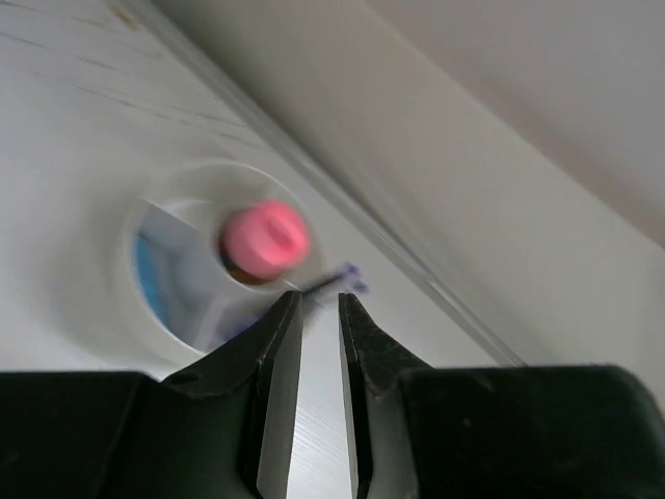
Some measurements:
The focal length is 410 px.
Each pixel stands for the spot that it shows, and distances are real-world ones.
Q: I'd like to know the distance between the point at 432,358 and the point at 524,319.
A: 15.8 cm.
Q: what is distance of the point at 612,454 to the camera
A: 3.0 cm.
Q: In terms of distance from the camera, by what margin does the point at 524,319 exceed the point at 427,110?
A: 17.3 cm.
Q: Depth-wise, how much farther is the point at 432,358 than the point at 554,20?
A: 21.0 cm.
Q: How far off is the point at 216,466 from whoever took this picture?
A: 5.6 cm.
